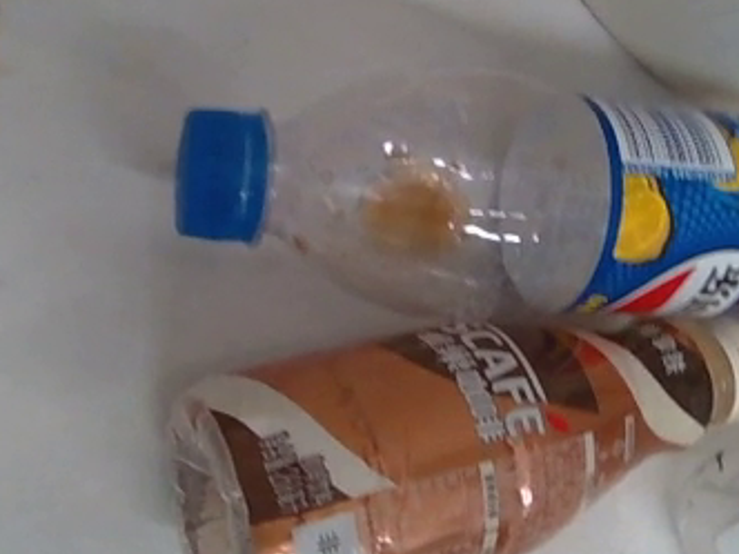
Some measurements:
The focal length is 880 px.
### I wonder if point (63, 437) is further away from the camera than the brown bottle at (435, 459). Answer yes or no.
yes

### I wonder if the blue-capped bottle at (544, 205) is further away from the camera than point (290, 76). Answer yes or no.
no

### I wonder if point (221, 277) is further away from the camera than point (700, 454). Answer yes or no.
no

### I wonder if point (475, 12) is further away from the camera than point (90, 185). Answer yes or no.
yes

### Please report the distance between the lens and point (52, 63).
21.9 centimeters

